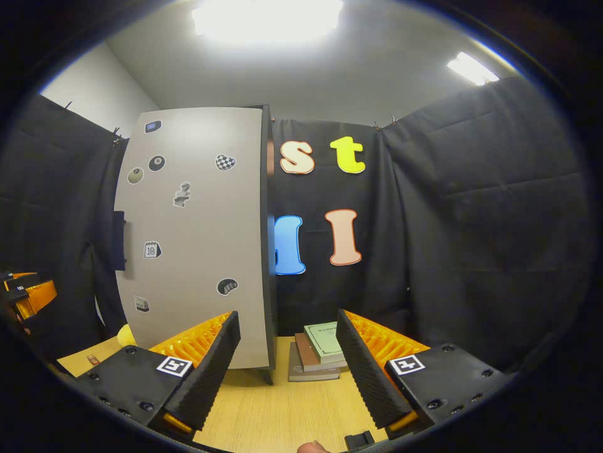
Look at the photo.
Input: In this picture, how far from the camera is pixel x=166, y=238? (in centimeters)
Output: Roughly 37.1cm.
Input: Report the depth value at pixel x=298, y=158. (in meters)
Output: Approximately 0.948m.
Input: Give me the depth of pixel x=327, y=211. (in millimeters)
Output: 937mm, roughly.
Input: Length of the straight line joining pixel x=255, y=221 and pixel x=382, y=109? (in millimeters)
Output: About 1352mm.
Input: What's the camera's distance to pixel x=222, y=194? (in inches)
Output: That's 16.3in.
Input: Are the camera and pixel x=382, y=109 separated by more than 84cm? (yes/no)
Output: Yes.
